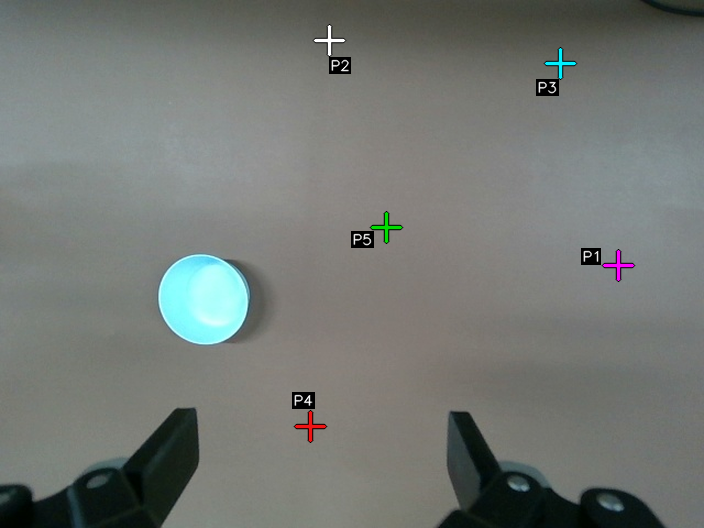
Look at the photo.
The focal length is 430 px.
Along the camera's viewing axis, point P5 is 0.567 m out.
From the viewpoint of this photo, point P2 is 0.547 m away.
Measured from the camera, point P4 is 0.604 m away.
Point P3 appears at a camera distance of 0.530 m.
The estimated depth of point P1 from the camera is 0.549 m.
